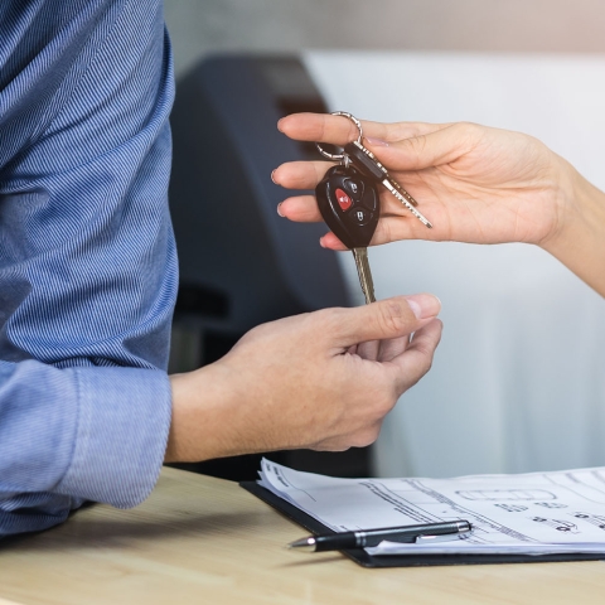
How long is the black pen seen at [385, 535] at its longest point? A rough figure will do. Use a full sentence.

In the real world, the longest dimension of the black pen seen at [385, 535] is about 116 mm.

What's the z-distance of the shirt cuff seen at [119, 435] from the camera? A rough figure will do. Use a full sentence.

The z-distance from the camera to the shirt cuff seen at [119, 435] is 782 mm.

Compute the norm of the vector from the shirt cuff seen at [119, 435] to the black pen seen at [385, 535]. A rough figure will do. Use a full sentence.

The shirt cuff seen at [119, 435] and the black pen seen at [385, 535] sit about 177 mm from each other.

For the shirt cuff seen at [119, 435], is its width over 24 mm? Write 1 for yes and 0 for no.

1

